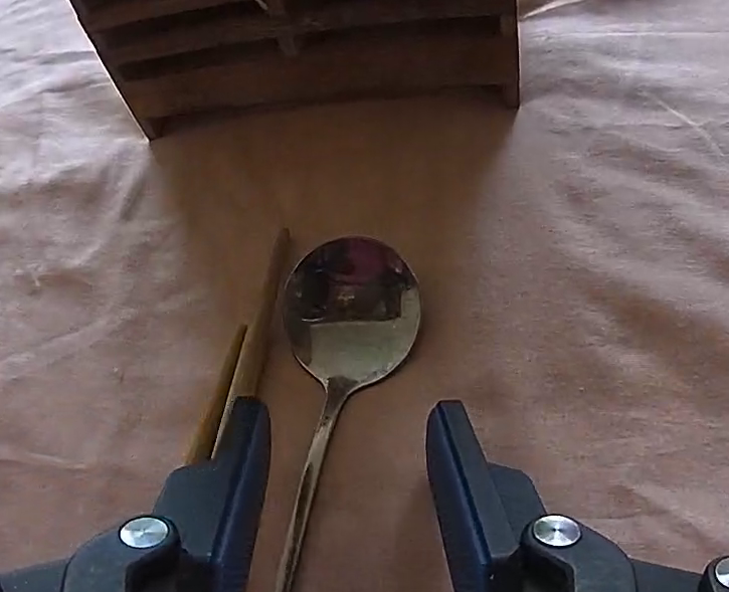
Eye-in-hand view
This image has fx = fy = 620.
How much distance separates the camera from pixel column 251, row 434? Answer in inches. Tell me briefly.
4.2 in from the camera.
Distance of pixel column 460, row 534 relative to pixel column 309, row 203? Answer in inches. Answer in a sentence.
I'd say 4.2 in.
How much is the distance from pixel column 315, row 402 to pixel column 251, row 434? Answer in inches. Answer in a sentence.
That's roughly 1.2 in.
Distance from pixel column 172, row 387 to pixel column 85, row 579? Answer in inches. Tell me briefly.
Just about 3.1 in.
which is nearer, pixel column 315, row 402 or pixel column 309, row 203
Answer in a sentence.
That would be pixel column 315, row 402.
